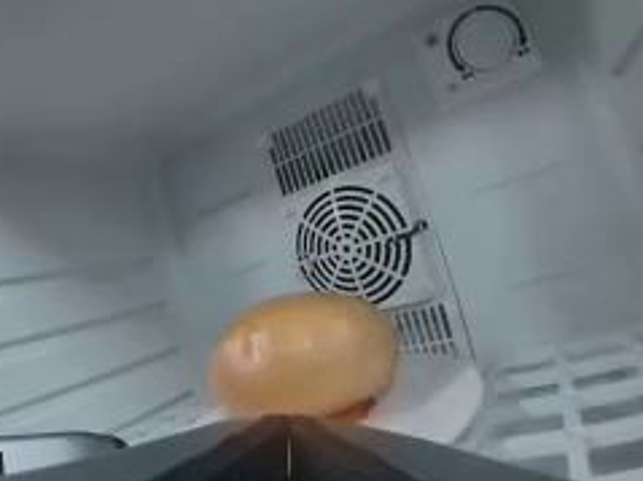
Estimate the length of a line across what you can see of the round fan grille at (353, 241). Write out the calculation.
Physical span: about 7.9 cm
Edges: (298, 225), (409, 258)
Span in the image = sqrt((409 - 298)^2 + (258 - 225)^2) = 116 px
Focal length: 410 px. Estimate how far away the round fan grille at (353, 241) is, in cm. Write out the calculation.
Depth = focal length * physical span / span in the image = 410 * 7.9 / 116 = 27.9 cm
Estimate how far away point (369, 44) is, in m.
0.253
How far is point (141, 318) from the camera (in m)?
0.314
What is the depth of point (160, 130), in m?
0.317
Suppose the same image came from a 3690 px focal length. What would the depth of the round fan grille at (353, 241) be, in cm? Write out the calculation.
Depth = focal length * physical span / span in the image = 3690 * 7.9 / 116 = 251.3 cm
